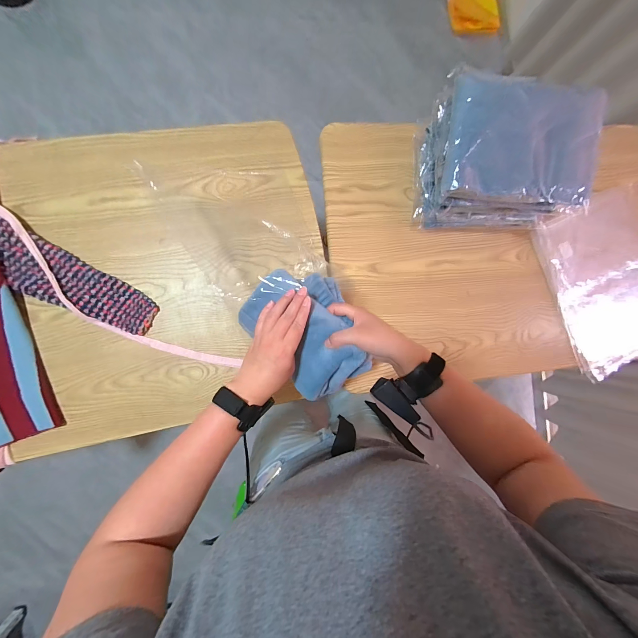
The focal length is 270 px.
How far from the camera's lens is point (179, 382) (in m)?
0.552

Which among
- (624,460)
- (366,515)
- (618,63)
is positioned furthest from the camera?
(624,460)

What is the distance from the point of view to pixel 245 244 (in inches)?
22.29

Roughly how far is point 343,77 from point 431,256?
1280 mm

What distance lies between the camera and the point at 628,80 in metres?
0.914

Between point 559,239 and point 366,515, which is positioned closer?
point 366,515

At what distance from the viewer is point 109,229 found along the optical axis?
0.537 m

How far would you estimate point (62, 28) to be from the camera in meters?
1.273

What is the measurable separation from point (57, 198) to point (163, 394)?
438 mm

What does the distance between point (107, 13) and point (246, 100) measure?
82.3cm

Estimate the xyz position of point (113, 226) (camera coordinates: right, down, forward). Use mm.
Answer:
(-407, -183, 538)

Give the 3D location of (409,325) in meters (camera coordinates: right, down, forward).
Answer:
(0.204, 0.014, 0.609)

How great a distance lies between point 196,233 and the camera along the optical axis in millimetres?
553

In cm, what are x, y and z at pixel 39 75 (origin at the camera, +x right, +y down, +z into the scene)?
(-126.1, -109.6, 122.3)

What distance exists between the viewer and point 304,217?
1.918ft

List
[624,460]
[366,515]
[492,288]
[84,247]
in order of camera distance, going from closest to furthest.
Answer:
[366,515] → [84,247] → [492,288] → [624,460]

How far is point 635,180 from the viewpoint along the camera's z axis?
27.57 inches

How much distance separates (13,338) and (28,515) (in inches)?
48.80

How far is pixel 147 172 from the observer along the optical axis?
1.759ft

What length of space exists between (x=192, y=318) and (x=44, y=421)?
0.328 meters

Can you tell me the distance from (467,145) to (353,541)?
545 mm

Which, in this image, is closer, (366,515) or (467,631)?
(467,631)

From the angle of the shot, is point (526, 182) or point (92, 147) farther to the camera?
point (92, 147)
